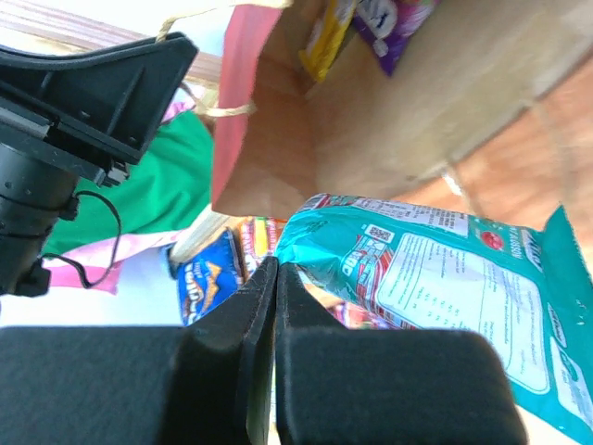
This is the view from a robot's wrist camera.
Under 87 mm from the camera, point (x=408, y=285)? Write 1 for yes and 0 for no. 0
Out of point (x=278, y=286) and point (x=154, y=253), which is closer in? Point (x=278, y=286)
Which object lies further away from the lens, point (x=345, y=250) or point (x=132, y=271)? Point (x=132, y=271)
